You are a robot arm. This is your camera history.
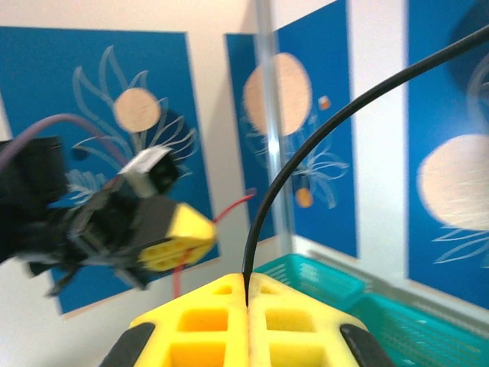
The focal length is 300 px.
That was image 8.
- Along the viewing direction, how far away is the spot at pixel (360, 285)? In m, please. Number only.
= 0.695
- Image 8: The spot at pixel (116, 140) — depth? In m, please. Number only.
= 0.701
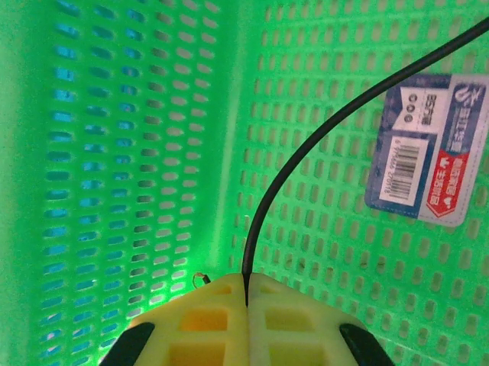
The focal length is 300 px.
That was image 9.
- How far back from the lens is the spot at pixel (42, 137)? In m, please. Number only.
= 0.104
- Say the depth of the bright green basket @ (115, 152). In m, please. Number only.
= 0.125
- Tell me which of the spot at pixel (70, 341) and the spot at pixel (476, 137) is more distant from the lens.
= spot at pixel (70, 341)
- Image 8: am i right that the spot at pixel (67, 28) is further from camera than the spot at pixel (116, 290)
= no
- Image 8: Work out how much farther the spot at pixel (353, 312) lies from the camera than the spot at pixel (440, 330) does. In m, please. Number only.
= 0.088
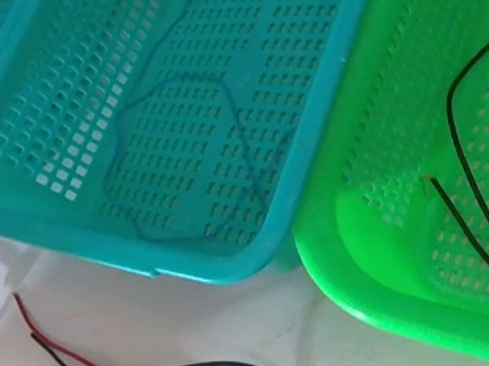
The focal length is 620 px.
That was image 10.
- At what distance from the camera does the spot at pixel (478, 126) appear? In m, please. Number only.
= 0.374
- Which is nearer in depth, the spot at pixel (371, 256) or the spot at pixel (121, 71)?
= spot at pixel (371, 256)
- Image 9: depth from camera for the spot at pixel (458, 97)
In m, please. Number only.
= 0.106
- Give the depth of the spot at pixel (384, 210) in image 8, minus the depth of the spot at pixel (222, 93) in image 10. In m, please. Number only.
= 0.195
